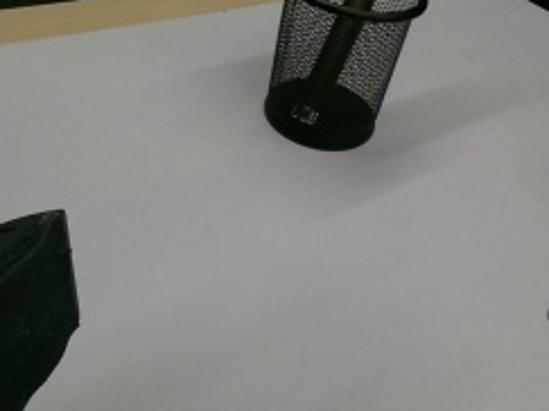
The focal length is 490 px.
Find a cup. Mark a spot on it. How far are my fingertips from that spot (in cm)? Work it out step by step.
Where the fingertips would meet: at (326, 237), depth ~ 11.2 cm
Cup: at (346, 62), depth ~ 29.3 cm
Forward = object depth - fingertip depth = 29.3 - 11.2 = 18.1 cm
Right of the fingertips ~ 2.9 cm
Down from the fingertips ~ -10.2 cm
Total distance = sqrt(forward**2 + right**2 + down**2) = sqrt(18.1**2 + 2.9**2 + (-10.2)**2) = 21.0 cm
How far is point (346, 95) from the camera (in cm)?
31.2
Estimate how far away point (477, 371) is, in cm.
24.1
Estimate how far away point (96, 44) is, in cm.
38.6
